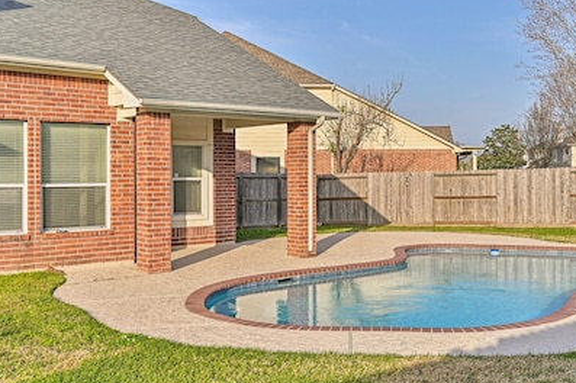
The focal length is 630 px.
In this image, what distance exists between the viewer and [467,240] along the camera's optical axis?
15142mm

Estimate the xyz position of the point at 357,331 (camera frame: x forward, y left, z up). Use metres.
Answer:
(6.66, -0.74, -1.47)

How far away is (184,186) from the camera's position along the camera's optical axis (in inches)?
533

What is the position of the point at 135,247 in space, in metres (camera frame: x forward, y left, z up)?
(11.44, 2.66, -0.98)

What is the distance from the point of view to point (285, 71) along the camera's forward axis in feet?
90.0

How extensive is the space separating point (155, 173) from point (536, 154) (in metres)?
28.3

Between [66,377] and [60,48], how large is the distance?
6792 millimetres

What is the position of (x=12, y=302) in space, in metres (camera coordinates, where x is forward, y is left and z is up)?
(8.01, 3.32, -1.34)

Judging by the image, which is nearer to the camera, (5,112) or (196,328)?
(196,328)

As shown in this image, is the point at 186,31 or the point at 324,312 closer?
the point at 324,312

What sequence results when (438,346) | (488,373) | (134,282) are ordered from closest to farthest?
1. (488,373)
2. (438,346)
3. (134,282)

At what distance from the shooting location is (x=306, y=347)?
6022 millimetres

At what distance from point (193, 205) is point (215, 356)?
819 cm

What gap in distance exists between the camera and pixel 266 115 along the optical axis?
436 inches

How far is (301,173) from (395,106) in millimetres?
18664

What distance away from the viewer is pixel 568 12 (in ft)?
68.2

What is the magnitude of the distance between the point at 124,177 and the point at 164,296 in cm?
331

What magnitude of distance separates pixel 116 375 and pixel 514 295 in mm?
6683

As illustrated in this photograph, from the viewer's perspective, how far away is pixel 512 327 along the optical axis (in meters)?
6.64

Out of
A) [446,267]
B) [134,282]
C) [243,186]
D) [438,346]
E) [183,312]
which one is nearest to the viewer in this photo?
[438,346]

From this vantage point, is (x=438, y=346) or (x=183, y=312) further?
(x=183, y=312)

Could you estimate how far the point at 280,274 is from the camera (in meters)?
10.2

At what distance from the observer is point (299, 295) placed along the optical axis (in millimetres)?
9624
